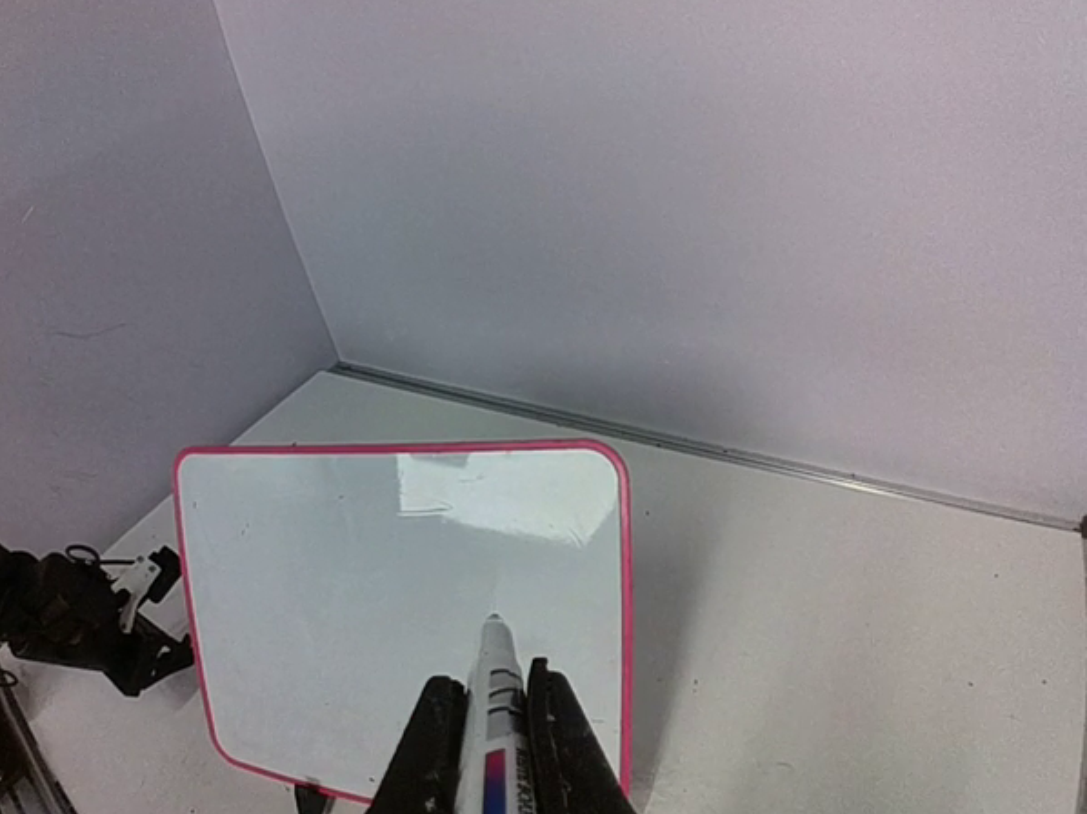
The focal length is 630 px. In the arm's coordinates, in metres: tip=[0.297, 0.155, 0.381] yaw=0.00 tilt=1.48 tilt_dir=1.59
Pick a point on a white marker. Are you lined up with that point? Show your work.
White marker: at (495, 793)
Spot straight below the gripper: (506, 699)
Gap right in the picture ≈ 0.002 m
Gap up in the picture ≈ -0.025 m
Picture right, in the arm's axes = (cos(yaw), sin(yaw)) = (cos(0.00), sin(0.00)) = (1.000, 0.000)
Picture up, in the arm's axes = (-sin(yaw), cos(yaw)) = (0.000, 1.000)
Move = gap right × picture right + gap up × picture up = 0.002 × (1.000, 0.000) + (-0.025) × (0.000, 1.000) = (0.002, -0.025) m
New position = tip + move = (0.297, 0.155) + (0.002, -0.025) = (0.299, 0.130) m
Distance to move = √(0.002² + (-0.025)²) = 0.025 m
Lined up (within 0.02 m)? 0.025 ≥ 0.02, so no
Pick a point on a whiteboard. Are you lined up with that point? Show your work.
Whiteboard: at (346, 567)
Spot straight below the gripper: (506, 699)
Gap right in the picture ≈ -0.144 m
Gap up in the picture ≈ 0.224 m
Picture right, in the arm's axes = (cos(yaw), sin(yaw)) = (cos(0.00), sin(0.00)) = (1.000, 0.000)
Picture up, in the arm's axes = (-sin(yaw), cos(yaw)) = (0.000, 1.000)
Move = gap right × picture right + gap up × picture up = -0.144 × (1.000, 0.000) + 0.224 × (0.000, 1.000) = (-0.144, 0.224) m
New position = tip + move = (0.297, 0.155) + (-0.144, 0.224) = (0.153, 0.379) m
Distance to move = √((-0.144)² + 0.224²) = 0.266 m
Lined up (within 0.02 m)? 0.266 ≥ 0.02, so no
